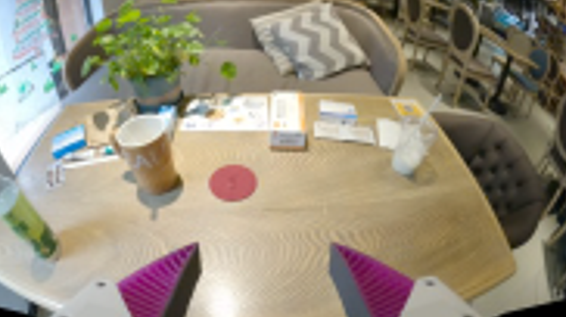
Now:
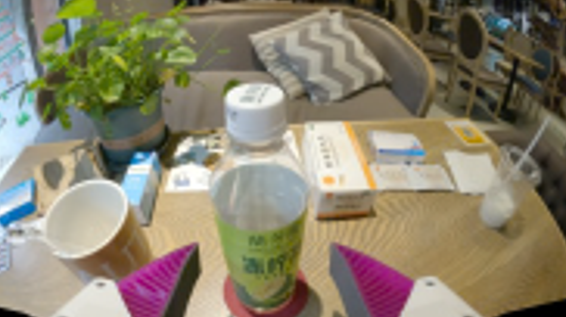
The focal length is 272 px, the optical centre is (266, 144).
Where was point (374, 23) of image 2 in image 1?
[362, 13]
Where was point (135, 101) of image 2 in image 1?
[163, 73]
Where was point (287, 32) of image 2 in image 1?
[282, 19]
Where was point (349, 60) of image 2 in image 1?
[333, 45]
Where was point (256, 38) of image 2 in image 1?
[256, 23]
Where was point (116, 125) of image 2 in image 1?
[150, 89]
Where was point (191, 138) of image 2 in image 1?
[198, 99]
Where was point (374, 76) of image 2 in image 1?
[355, 59]
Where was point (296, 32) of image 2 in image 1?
[290, 19]
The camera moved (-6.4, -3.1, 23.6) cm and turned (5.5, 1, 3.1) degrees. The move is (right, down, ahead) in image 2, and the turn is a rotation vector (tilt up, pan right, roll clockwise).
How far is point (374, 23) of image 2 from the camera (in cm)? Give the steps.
Same point in image 1: (362, 13)
Lens distortion: too large to triangulate
Estimated depth ≈ 121.0 cm
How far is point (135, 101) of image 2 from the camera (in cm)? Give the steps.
Same point in image 1: (163, 73)
Lens distortion: too large to triangulate
Estimated depth ≈ 36.0 cm
